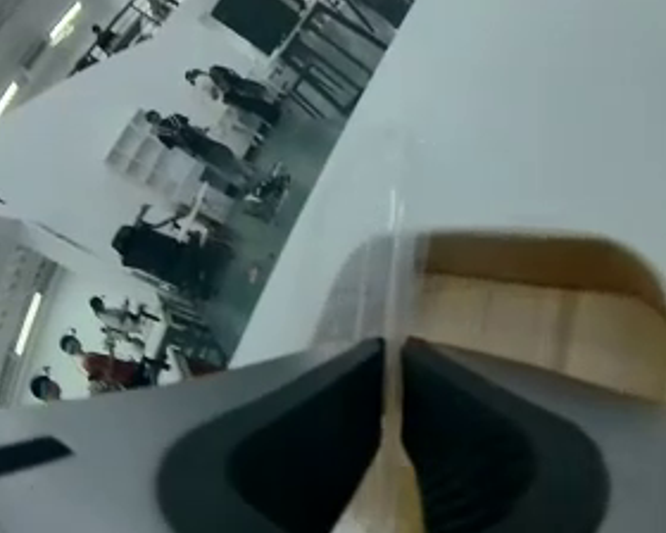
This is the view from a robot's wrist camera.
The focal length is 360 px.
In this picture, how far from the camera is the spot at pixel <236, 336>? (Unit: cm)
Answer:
285.3 centimetres
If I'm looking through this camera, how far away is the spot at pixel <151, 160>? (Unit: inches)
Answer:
180.4 inches
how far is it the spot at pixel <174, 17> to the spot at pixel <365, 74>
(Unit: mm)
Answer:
4499 millimetres
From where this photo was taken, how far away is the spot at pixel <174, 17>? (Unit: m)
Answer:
4.732 metres
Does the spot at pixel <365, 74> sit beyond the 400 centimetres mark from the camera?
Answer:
no
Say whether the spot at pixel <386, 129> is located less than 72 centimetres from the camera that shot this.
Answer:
yes
